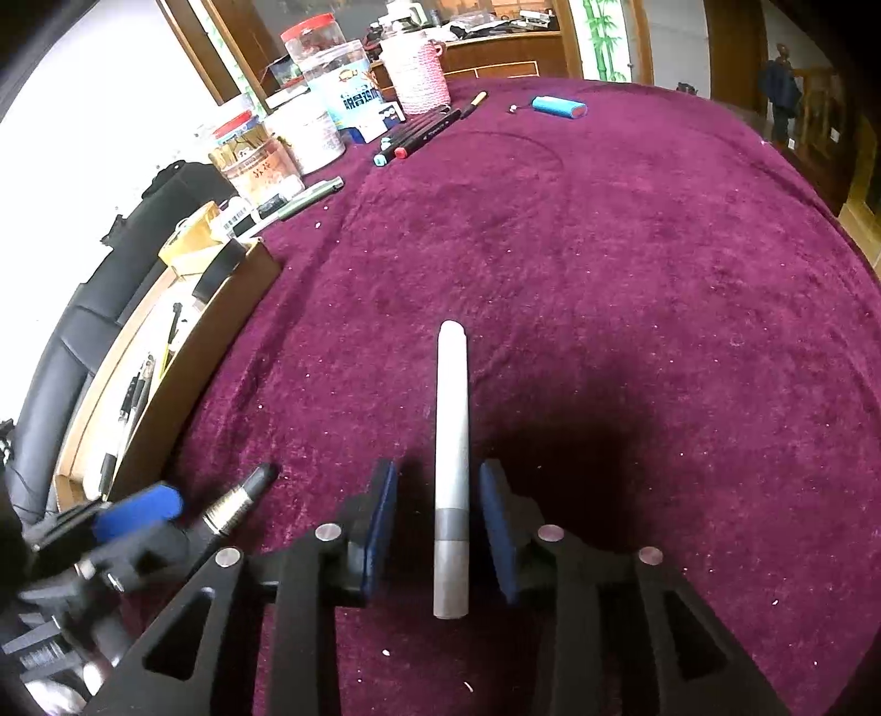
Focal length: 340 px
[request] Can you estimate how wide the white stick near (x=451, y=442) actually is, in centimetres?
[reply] 1.3 cm
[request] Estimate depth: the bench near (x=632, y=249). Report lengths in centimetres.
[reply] 16.7 cm
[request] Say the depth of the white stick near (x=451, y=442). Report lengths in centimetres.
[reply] 12.9 cm
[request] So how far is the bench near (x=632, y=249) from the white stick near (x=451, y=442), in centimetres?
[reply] 15.7 cm
